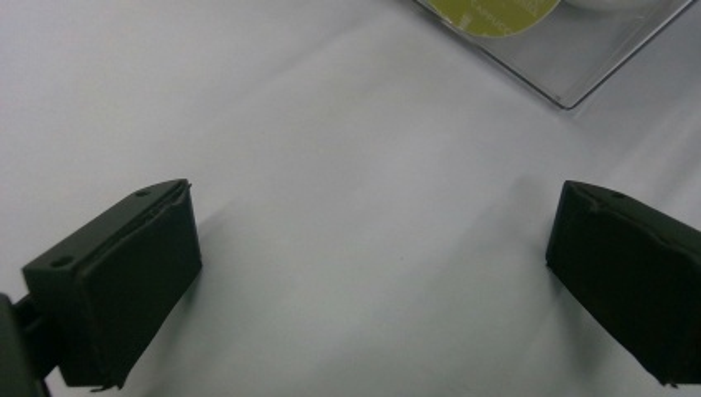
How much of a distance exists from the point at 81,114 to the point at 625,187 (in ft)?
0.557

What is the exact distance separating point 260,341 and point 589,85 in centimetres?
13.1

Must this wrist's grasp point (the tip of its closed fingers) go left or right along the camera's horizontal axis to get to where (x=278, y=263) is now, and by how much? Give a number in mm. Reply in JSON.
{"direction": "left", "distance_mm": 29}

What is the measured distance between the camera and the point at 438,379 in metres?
0.085

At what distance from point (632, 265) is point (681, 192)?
63mm

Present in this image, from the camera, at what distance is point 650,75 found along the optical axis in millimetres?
122

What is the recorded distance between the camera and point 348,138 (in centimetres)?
11.1

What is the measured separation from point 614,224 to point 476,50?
8.2 cm

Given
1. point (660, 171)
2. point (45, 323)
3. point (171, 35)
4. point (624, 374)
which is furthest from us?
point (171, 35)

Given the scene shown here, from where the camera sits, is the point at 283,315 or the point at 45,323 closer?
the point at 45,323

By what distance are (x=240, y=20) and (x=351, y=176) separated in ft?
0.249

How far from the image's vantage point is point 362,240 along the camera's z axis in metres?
0.098

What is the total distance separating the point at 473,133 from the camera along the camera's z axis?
112mm

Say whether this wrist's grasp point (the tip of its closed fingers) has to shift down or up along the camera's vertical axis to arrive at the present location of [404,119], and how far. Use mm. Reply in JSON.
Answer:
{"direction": "up", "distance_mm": 31}

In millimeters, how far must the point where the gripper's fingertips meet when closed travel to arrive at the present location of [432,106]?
40

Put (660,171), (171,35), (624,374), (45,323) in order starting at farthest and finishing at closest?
(171,35)
(660,171)
(624,374)
(45,323)

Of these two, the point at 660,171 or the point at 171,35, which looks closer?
the point at 660,171

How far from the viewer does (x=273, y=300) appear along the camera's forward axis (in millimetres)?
91

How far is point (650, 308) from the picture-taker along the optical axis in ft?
0.204

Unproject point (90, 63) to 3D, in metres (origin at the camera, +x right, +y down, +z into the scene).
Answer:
(-0.089, -0.046, 0.122)

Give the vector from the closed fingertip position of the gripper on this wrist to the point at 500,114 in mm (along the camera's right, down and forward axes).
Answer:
(38, -33, 3)

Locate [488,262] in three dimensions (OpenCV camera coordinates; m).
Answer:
(0.038, 0.017, 0.096)

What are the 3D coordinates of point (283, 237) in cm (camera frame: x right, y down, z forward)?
(-1.8, 1.1, 9.8)

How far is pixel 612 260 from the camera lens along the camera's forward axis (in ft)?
0.226

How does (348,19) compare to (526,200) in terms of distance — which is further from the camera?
(348,19)

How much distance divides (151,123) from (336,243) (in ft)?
0.233

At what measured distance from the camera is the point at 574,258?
0.078m
